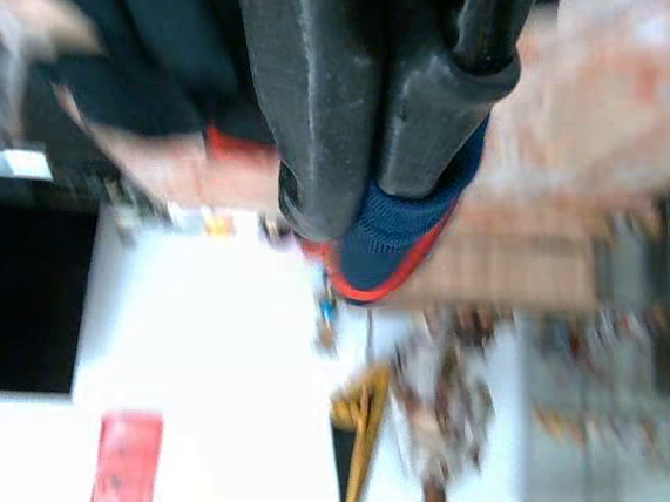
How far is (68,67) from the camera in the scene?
40.9 centimetres

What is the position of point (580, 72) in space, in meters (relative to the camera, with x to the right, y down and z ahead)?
(0.230, -0.168, 0.429)

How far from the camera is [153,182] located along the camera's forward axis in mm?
877

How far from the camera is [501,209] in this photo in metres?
0.885

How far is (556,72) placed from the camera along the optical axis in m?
0.433

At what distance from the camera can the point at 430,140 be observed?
64 mm

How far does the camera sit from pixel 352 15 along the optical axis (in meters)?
0.076

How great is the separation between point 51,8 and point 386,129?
0.405 m

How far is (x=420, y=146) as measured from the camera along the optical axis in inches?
2.54

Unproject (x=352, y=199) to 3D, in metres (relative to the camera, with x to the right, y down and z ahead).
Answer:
(0.003, -0.008, 0.076)

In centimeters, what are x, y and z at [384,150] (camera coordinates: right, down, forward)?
(0.7, -1.4, 6.7)

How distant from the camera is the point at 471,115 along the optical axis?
65mm

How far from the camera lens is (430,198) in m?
0.076
